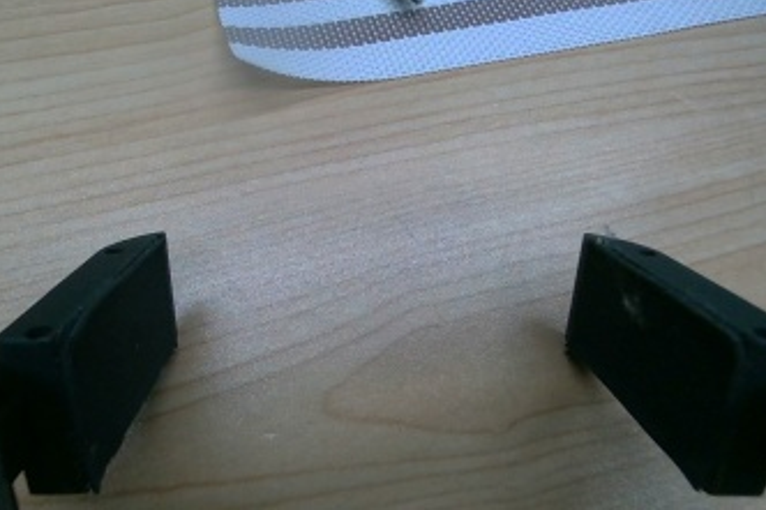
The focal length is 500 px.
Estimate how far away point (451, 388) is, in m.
0.098
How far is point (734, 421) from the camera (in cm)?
6.1
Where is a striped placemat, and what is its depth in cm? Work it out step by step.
Pixel: (317, 24)
Opposite edges: (220, 18), (746, 18)
Span in the image = 746 - 220 = 526 px
Physical span ≈ 15.6 cm
Depth = focal length · physical span / span in the image = 500 · 15.6 / 526 = 14.8 cm
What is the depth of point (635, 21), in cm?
14.7
